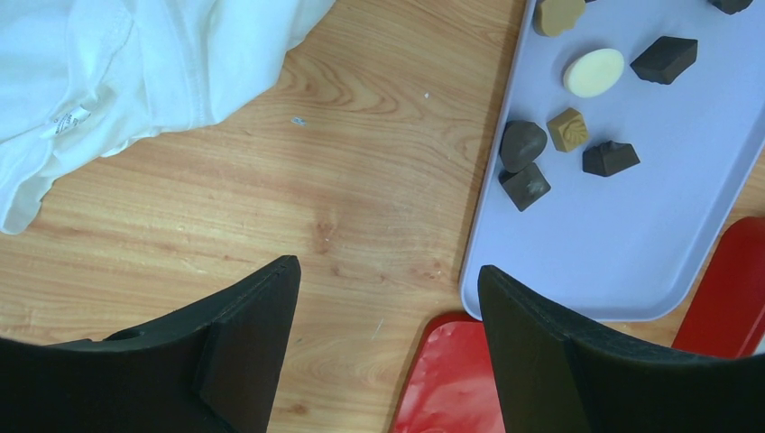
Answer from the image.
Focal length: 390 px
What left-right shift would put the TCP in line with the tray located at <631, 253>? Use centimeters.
right by 20.7

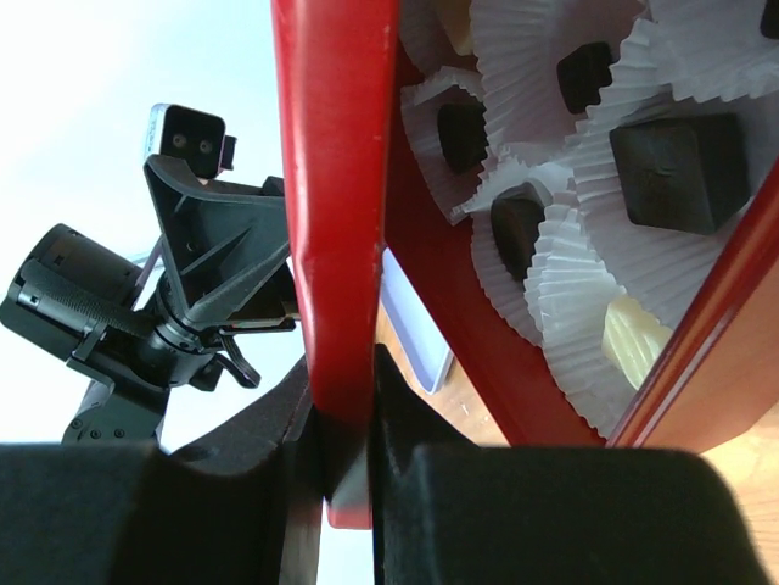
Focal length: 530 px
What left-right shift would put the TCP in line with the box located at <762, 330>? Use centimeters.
right by 8.2

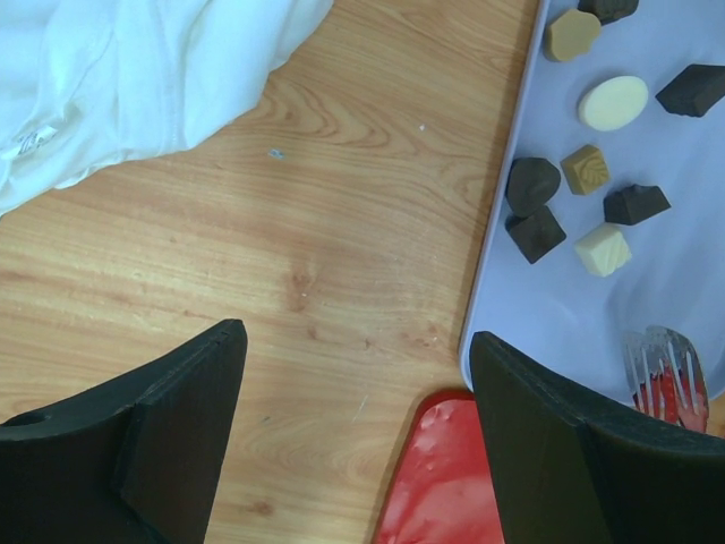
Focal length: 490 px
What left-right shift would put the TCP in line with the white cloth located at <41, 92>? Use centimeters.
left by 13.0

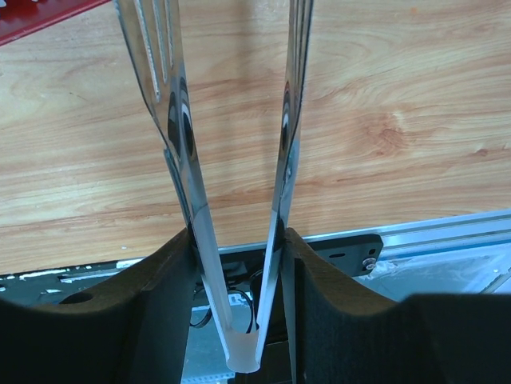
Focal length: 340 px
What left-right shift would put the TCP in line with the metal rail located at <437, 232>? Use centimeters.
right by 19.1

